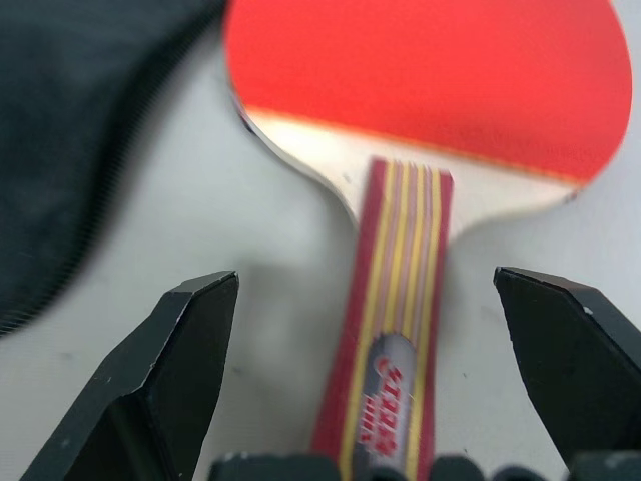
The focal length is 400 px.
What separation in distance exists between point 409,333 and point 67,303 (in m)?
0.10

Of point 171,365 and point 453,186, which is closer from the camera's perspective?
point 171,365

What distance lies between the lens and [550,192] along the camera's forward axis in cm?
13.2

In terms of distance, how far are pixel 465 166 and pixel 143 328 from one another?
4.25 inches

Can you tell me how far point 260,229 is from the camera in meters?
0.13

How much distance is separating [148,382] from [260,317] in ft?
0.20

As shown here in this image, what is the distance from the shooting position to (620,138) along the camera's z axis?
0.459ft

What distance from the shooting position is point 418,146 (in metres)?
0.13

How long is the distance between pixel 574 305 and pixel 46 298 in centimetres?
13.5

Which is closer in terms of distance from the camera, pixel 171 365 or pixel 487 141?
pixel 171 365

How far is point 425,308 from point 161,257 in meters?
0.08

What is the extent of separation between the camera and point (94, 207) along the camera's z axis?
0.12 meters

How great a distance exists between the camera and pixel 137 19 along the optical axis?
5.65 inches

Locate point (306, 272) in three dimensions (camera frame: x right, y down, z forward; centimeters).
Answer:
(-0.3, 1.0, 12.5)

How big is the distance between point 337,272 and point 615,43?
5.52 inches

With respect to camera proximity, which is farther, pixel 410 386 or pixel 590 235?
pixel 590 235

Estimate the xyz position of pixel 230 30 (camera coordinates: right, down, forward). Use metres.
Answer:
(-0.031, -0.074, 0.140)

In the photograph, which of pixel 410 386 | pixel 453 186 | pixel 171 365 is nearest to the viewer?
pixel 171 365

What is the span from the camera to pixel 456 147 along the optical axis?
133mm

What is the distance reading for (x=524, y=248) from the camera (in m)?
0.13

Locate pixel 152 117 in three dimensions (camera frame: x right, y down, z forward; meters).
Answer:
(-0.057, -0.042, 0.138)

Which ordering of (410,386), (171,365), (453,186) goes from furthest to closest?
(453,186) → (410,386) → (171,365)

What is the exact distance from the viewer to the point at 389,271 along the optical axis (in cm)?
11.3
